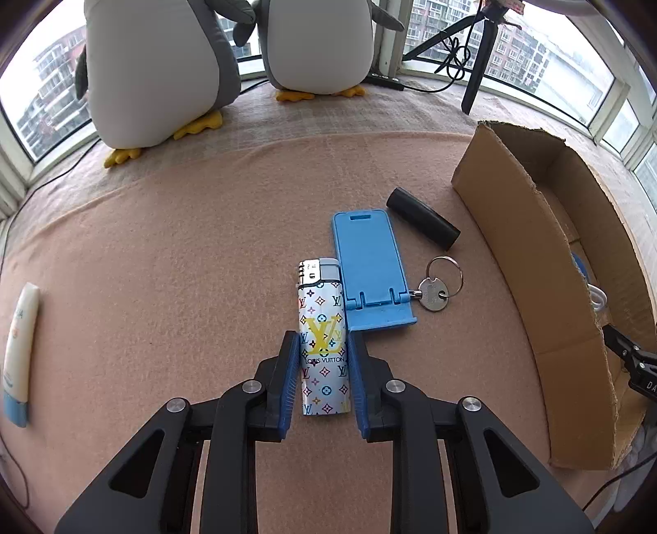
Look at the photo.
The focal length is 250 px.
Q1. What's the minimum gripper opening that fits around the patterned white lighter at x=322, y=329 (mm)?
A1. 21 mm

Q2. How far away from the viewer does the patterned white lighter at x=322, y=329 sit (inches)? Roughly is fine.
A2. 5 in

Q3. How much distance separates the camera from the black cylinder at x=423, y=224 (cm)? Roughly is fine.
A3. 15 cm

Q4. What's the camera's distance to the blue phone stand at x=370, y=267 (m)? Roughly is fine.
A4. 0.14 m

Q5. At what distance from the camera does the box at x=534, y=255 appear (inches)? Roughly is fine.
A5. 4 in

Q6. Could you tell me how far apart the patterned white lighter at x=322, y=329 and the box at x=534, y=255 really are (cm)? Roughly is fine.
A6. 13 cm

